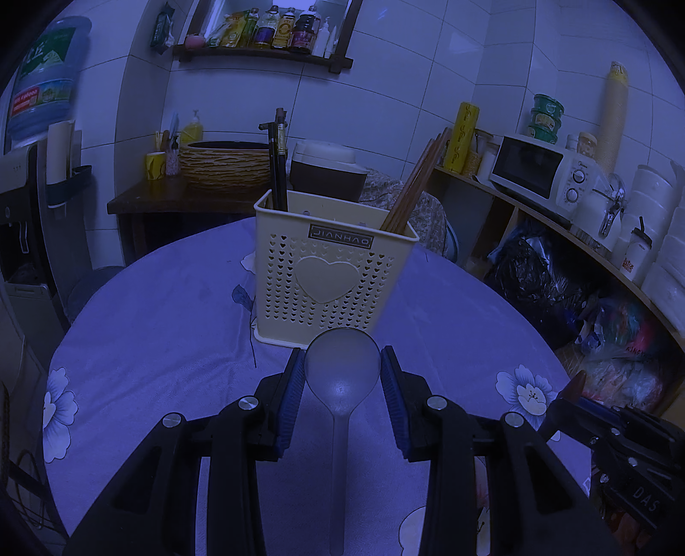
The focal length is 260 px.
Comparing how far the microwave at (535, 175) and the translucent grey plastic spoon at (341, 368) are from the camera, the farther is the microwave.
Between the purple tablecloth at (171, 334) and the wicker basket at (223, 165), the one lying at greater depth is the wicker basket.
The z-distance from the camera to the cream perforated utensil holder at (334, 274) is 0.230m.
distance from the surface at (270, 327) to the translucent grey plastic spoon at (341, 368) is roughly 0.175m
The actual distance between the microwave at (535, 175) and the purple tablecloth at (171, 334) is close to 1.092m.
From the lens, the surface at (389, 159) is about 1.157m away.
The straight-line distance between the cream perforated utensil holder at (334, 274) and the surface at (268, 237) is 0.066m.
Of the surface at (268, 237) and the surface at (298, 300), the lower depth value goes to the surface at (268, 237).
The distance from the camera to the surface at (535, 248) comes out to 0.653m.
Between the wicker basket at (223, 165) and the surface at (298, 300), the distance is 0.591m.
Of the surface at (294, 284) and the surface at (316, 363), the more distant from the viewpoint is the surface at (294, 284).
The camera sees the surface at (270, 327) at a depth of 0.272m.
